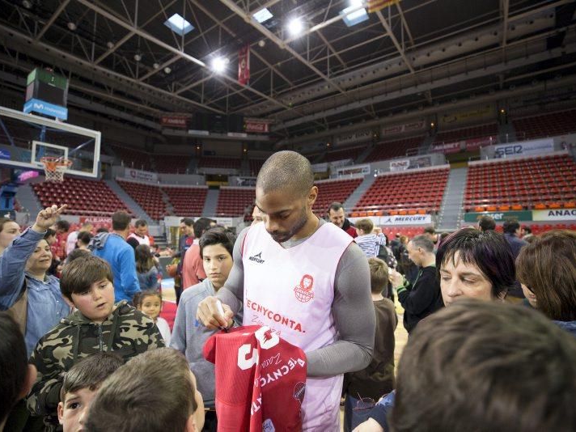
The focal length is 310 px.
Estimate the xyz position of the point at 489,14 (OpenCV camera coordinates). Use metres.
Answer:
(7.83, -7.83, 11.81)

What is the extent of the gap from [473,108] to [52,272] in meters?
23.3

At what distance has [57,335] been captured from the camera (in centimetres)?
169

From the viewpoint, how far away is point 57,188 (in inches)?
633

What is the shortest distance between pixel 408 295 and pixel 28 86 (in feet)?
42.9

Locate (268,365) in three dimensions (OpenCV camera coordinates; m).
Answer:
(-0.07, 0.51, 1.05)

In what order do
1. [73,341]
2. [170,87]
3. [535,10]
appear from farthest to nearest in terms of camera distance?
[170,87]
[535,10]
[73,341]

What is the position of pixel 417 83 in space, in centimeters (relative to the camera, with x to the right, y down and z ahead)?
(715, -728, 1678)

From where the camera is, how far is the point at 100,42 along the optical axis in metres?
12.2

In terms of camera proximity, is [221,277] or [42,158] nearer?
[221,277]

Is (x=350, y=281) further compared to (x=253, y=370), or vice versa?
(x=350, y=281)

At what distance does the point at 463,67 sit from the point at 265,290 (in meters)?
18.4

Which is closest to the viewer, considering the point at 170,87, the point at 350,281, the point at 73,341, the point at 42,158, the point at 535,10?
the point at 350,281

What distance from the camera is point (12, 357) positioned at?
0.88 m

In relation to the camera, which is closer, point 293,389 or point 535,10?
point 293,389

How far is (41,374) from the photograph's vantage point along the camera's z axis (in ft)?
5.15

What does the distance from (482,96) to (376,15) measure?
10.5 metres

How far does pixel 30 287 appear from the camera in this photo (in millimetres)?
2296

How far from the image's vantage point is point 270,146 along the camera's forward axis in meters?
27.6

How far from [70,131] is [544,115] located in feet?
76.8

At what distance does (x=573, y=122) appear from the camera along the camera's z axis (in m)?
16.1

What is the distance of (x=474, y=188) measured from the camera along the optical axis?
14.7 metres

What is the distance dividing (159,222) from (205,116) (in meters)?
7.39
